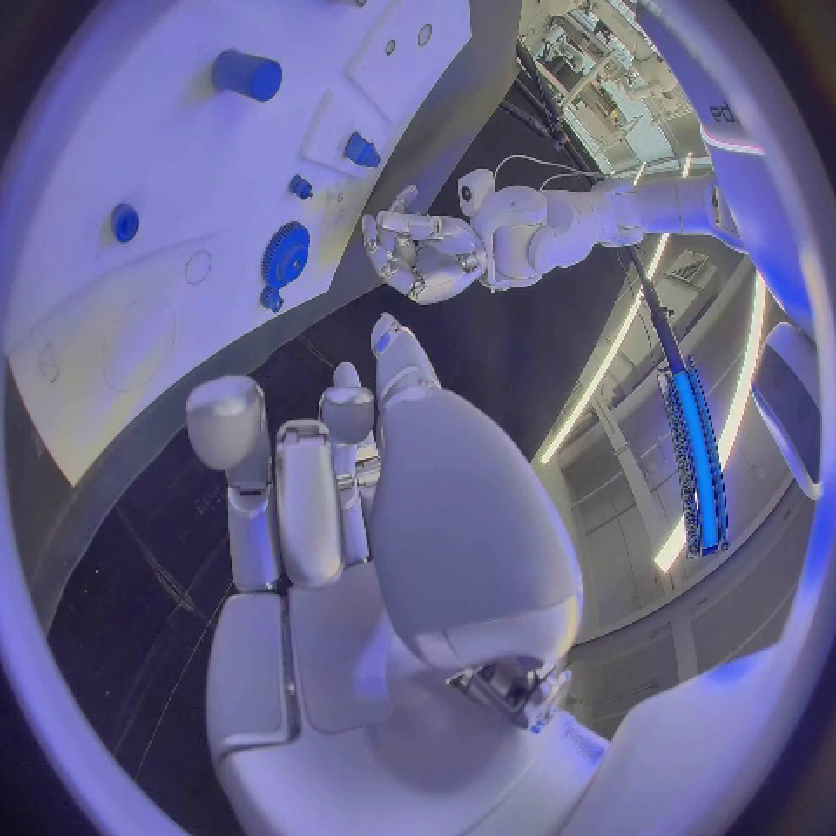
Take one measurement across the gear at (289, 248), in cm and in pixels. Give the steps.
Actual size ≈ 5.8 cm
Opposite edges: (270, 286), (301, 225)
Size in the image = sqrt((301 - 270)^2 + (286 - 225)^2) = 68 px
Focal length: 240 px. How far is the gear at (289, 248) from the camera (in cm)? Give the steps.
Distance from the camera = focal length * actual size / size in the image = 240 * 5.8 / 68 = 20.5 cm
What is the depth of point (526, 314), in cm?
105.3
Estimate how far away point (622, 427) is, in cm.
228.7
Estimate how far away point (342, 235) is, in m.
0.303
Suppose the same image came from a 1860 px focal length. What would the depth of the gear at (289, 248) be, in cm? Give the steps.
Distance from the camera = focal length * actual size / size in the image = 1860 * 5.8 / 68 = 158.6 cm
